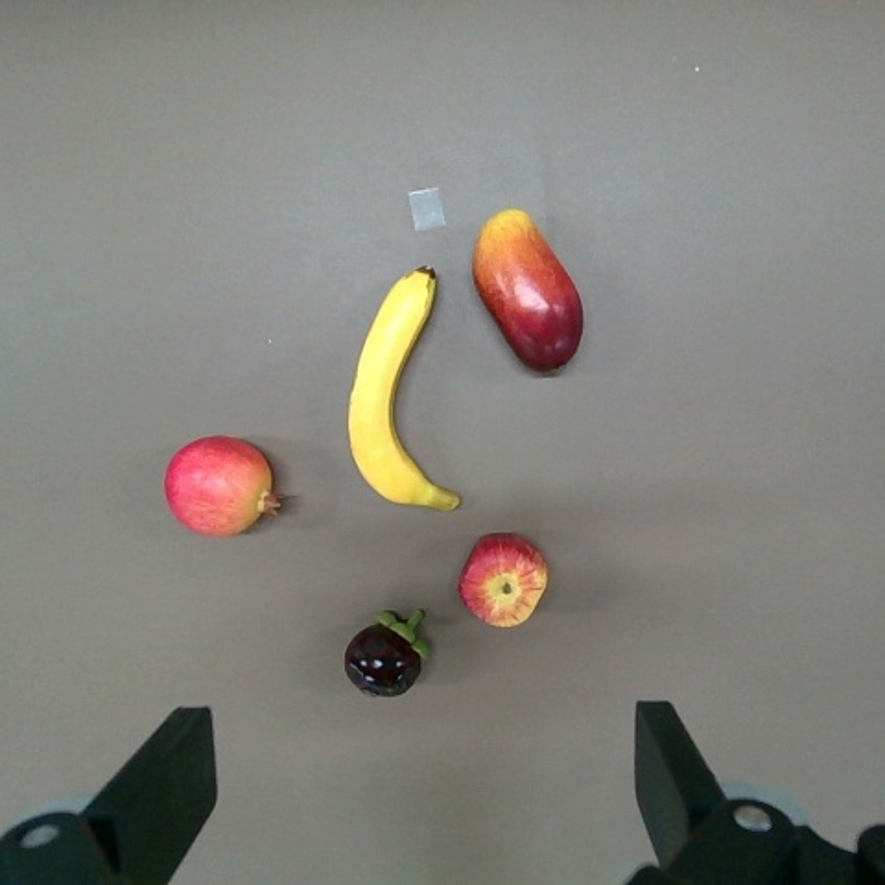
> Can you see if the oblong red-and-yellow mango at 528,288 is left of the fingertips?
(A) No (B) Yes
A
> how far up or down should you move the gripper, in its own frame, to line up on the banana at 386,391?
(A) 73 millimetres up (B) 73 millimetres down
A
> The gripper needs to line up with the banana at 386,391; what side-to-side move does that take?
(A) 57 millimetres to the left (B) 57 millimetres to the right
A
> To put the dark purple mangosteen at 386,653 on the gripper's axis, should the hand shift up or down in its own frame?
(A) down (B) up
A
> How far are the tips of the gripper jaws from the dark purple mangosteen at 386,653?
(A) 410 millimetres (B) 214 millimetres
A
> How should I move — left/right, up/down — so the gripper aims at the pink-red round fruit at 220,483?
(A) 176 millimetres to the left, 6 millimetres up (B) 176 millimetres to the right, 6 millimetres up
A
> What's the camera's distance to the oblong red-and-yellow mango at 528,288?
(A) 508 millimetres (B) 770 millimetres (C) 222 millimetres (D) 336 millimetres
A
